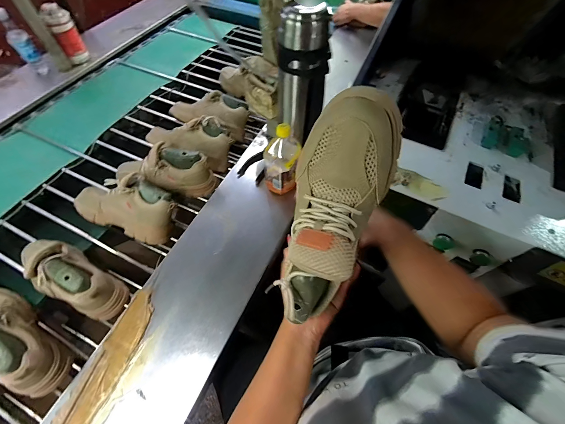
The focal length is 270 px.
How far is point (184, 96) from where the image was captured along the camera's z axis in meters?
1.127

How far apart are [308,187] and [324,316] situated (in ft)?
0.684

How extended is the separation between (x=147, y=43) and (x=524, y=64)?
1615 millimetres

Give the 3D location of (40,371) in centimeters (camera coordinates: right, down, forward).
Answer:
(-46.7, 30.7, 51.5)

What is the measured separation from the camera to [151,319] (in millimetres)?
588

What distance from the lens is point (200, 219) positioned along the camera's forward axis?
2.385 feet

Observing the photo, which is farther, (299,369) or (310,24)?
(310,24)

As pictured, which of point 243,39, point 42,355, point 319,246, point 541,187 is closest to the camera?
point 319,246

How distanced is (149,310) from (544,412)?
0.636 metres

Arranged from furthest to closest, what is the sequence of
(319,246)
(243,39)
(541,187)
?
(243,39) > (541,187) > (319,246)

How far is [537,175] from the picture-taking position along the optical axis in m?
0.645

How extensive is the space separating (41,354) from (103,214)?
32.5 cm

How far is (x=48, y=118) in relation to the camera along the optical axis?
104.3cm

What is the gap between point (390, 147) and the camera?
27.7 cm

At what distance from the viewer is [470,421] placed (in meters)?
0.221

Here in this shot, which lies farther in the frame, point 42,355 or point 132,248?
point 132,248

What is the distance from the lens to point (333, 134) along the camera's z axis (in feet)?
0.891

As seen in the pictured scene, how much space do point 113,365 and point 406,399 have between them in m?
0.554

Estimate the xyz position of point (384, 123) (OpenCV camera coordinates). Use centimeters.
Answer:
(10.0, -8.7, 26.2)

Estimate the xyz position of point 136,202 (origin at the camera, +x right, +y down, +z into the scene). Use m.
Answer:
(-0.384, -0.024, 0.701)

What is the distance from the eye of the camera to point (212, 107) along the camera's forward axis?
36.63 inches

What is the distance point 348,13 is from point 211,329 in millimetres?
1555

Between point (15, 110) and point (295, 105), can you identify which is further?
point (15, 110)
